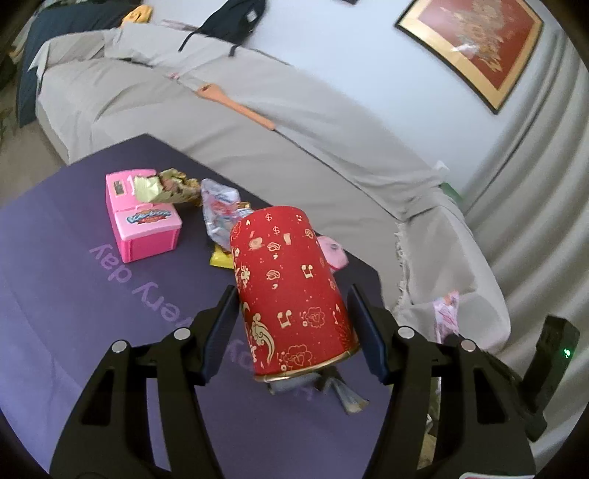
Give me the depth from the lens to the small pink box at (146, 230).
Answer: 0.190 m
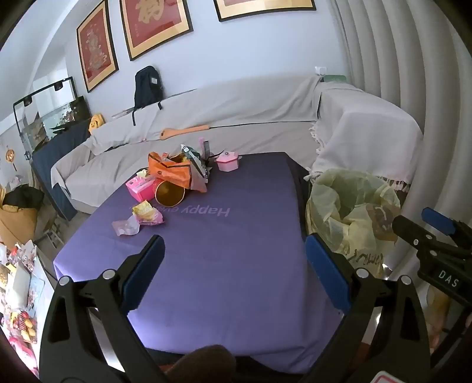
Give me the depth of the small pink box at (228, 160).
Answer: 0.501 m
